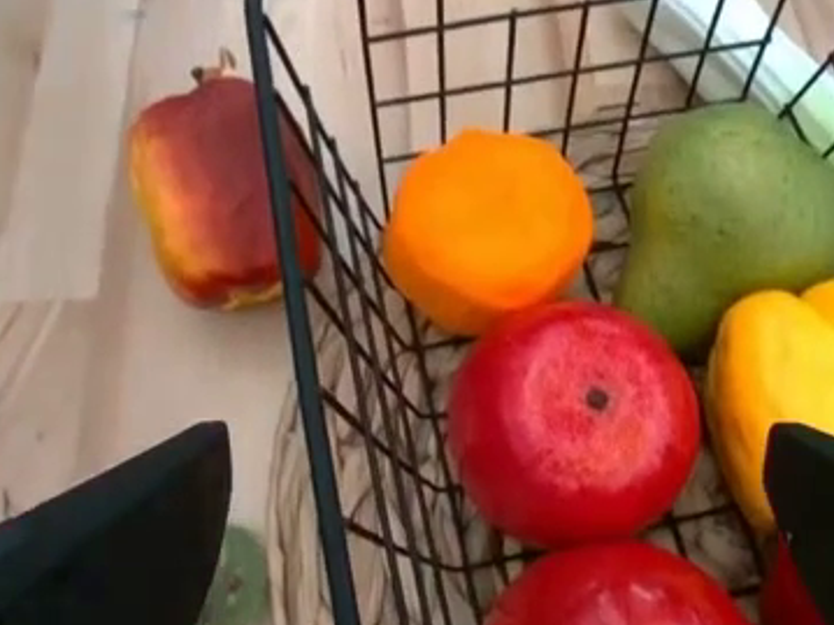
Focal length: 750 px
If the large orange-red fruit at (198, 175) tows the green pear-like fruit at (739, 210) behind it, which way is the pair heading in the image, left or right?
Left.
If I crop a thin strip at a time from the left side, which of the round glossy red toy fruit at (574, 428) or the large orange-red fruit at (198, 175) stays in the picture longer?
The round glossy red toy fruit.
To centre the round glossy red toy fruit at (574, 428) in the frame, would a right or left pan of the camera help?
Right.
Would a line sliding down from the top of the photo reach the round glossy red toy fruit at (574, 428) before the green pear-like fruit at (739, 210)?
No.
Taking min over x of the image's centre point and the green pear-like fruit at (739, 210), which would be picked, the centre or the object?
The centre.
